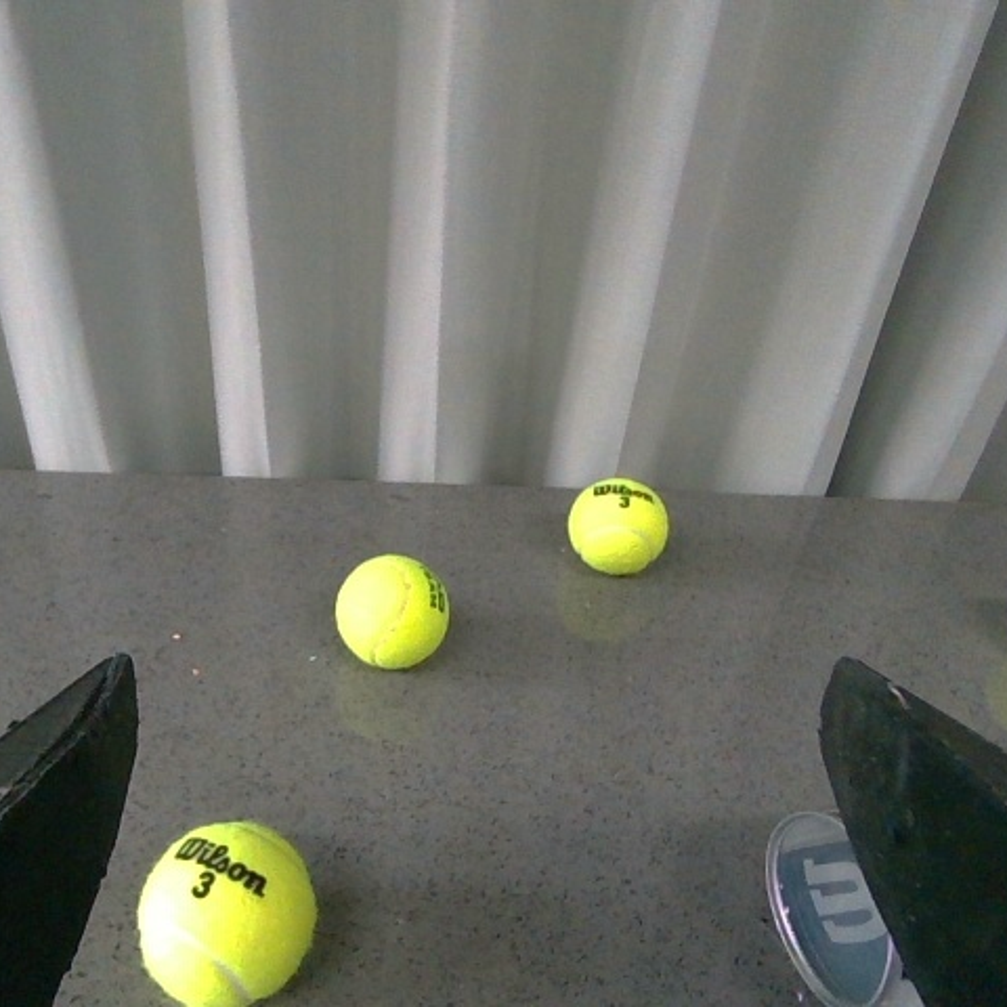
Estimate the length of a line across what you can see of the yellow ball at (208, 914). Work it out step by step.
Physical span ~ 6.6 cm
Edges: (139, 914), (315, 914)
Apparent span = 315 - 139 = 176 px
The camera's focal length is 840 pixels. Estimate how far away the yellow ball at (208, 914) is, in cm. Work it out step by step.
Depth = focal length * physical span / apparent span = 840 * 6.6 / 176 = 31.5 cm
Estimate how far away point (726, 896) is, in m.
0.38
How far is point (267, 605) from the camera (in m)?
0.56
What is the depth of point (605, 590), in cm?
59.2
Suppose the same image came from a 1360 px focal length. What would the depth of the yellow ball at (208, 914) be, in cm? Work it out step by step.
Depth = focal length * physical span / apparent span = 1360 * 6.6 / 176 = 51.0 cm
